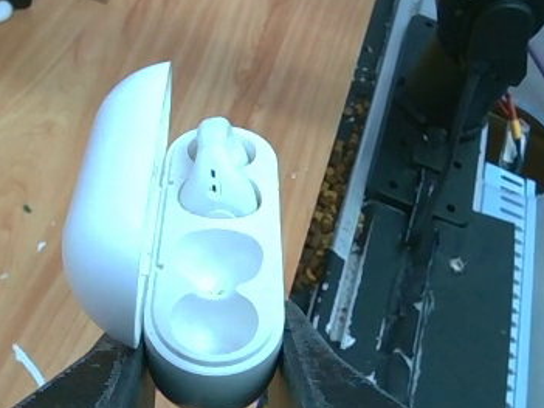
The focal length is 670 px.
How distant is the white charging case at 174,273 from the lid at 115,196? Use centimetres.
1.9 centimetres
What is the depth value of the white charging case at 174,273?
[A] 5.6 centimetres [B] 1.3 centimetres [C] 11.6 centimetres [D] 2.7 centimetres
C
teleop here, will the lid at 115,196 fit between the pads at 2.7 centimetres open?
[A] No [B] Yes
B
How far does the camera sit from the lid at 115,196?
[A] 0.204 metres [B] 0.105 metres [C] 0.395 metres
B
